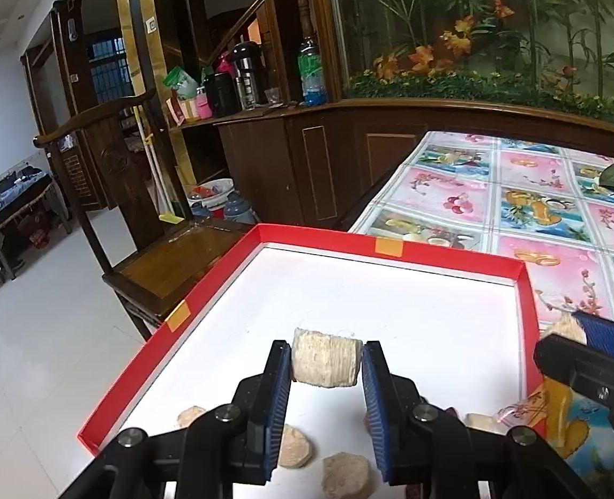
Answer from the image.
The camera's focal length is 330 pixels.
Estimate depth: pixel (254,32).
163.5 cm from the camera.
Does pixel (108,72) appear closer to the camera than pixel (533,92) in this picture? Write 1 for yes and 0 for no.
0
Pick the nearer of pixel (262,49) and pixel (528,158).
Pixel (528,158) sits closer.
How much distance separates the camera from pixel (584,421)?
It's 13.7 cm away.
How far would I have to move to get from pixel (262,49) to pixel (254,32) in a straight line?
I get 21.5 cm.
